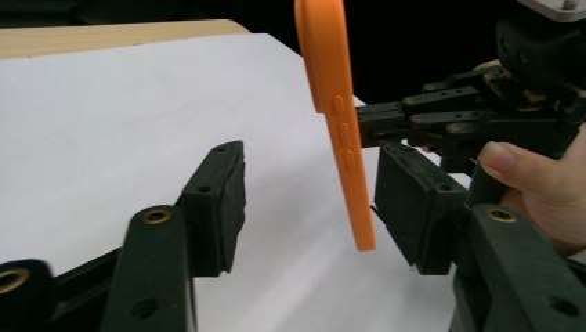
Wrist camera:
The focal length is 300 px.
Operator: Quick one: depth of the surface at (116, 155)?
a: 28 cm b: 13 cm
Robot: a
Operator: From where this photo was taken, how far away is the surface at (268, 111)?
a: 10 cm b: 42 cm c: 21 cm d: 5 cm
Robot: b
Operator: How far are the surface at (116, 155) and the surface at (502, 195) from each other?
a: 33 cm b: 108 cm c: 60 cm d: 195 cm
Robot: a
Operator: For the log: distance between the surface at (354, 320) and the surface at (268, 111)?
a: 18 cm b: 28 cm
Robot: b
